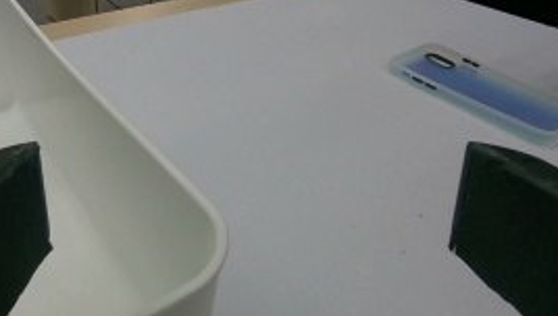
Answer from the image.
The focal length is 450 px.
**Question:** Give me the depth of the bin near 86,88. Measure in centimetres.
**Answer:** I'd estimate 17.4 centimetres.

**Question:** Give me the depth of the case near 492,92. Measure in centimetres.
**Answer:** I'd estimate 41.8 centimetres.

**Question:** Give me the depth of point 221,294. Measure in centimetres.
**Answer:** I'd estimate 21.7 centimetres.

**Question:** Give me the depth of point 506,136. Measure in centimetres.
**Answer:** I'd estimate 37.5 centimetres.

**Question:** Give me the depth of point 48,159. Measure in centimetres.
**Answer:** I'd estimate 27.1 centimetres.

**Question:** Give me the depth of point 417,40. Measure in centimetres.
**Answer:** I'd estimate 51.0 centimetres.

